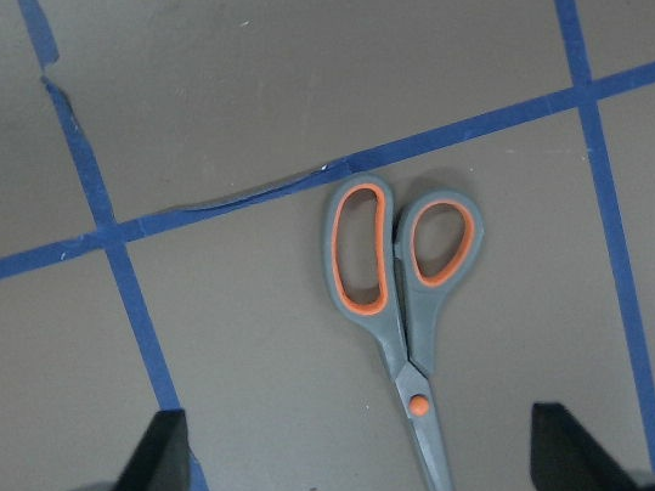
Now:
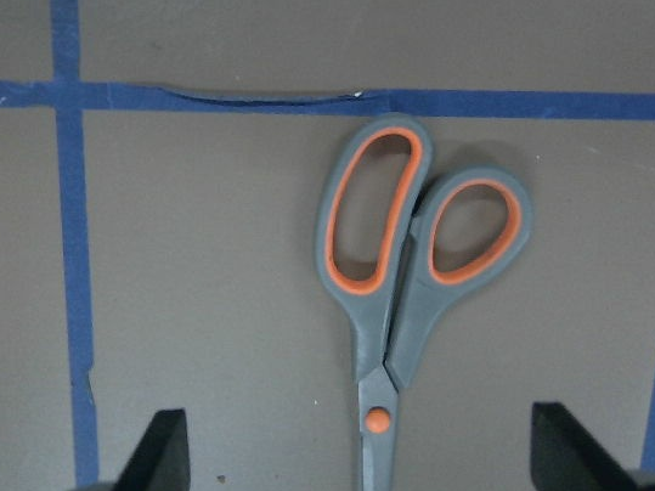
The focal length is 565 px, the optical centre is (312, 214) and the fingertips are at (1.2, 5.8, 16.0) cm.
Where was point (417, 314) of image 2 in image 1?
[421, 315]
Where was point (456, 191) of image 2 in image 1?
[419, 215]
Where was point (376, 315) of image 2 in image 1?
[391, 325]
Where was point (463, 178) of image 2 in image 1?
[421, 204]
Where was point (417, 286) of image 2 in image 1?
[414, 294]
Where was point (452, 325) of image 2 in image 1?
[451, 313]
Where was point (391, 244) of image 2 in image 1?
[385, 269]
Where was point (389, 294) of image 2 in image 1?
[396, 307]
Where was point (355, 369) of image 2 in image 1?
[388, 371]
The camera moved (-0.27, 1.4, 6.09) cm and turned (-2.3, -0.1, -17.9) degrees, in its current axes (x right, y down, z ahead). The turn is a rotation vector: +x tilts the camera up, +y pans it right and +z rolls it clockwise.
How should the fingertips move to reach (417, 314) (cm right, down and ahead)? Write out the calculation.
Same point in image 1: (421, 315)
Lens distortion: small
Corrected for the turn = (421, 315) rotated by (2.3, 0.1, 17.9) degrees = (389, 321)
Disparity in x = 389 - 417 = -28 px
Pixels from centre = 389 - 312 = 77 px
Depth = (focal length * move right - pixels from centre * move ahead) / disparity = (565 * (-0.27) - 77 * 6.09) / (-28) = (-152.55 - 468.93) / (-28) = -621.48 / (-28) = 22.2 cm
Right of the camera = (x - centre x) * depth / focal length = (417 - 312) * 22.2 / 565 = 4.1 cm
Down from the camera = (y - centre y) * depth / focal length = (314 - 214) * 22.2 / 565 = 3.9 cm
Offset = (right, down, depth) - fingertips = (4.1, 3.9, 22.2) - (1.2, 5.8, 16.0) = (2.9, -1.9, 6.2) cm
Would closing now pinch that exact spot? no
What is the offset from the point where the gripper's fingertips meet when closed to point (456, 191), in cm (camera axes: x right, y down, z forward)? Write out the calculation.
Same point in image 1: (419, 215)
Lens distortion: small
Corrected for the turn = (419, 215) rotated by (2.3, 0.1, 17.9) degrees = (418, 226)
Disparity in x = 418 - 456 = -38 px
Pixels from centre = 418 - 312 = 106 px
Depth = (focal length * move right - pixels from centre * move ahead) / disparity = (565 * (-0.27) - 106 * 6.09) / (-38) = (-152.55 - 645.54) / (-38) = -798.09 / (-38) = 21.0 cm
Right of the camera = (x - centre x) * depth / focal length = (456 - 312) * 21.0 / 565 = 5.4 cm
Down from the camera = (y - centre y) * depth / focal length = (191 - 214) * 21.0 / 565 = -0.9 cm
Offset = (right, down, depth) - fingertips = (5.4, -0.9, 21.0) - (1.2, 5.8, 16.0) = (4.2, -6.7, 5.0) cm
Would closing now pinch that exact spot? no
